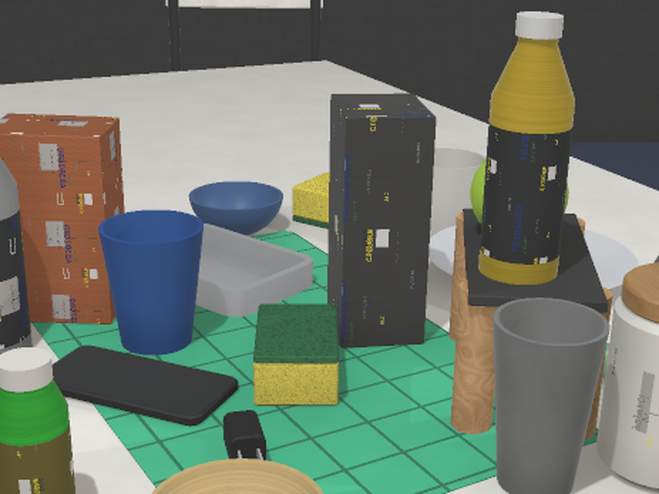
**Estimate the distance that separates the bottle at x=32, y=447 and the bowl at x=236, y=200. A rough figure will do. Write numbers in words.**
Five hundred eighty-one millimetres.

**As seen in the photo, which lies farther from the camera: the point at x=236, y=373 or the bottle at x=32, y=447?**
The point at x=236, y=373.

**How much depth separates the point at x=601, y=333 from the bowl at x=236, y=200? A rough figure will do. Write numbers in words.**
Five hundred nine millimetres.

